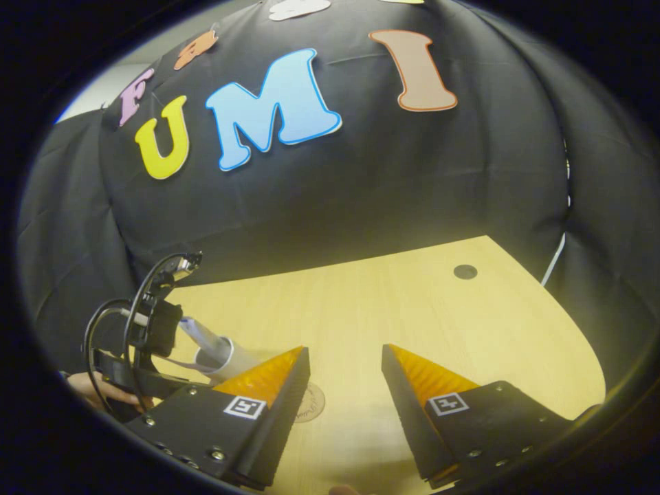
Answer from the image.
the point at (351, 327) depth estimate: 395mm
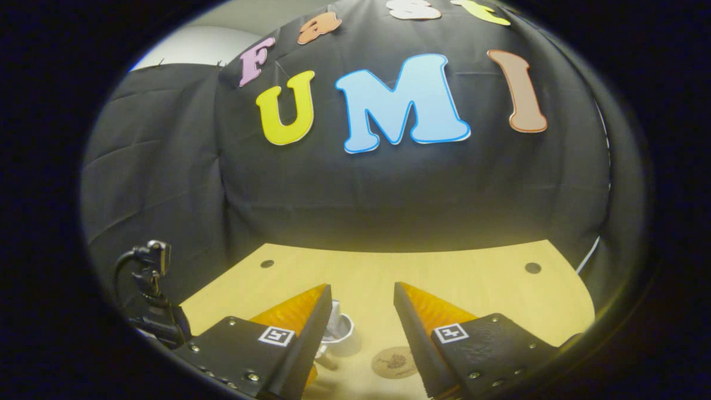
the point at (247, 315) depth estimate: 340mm
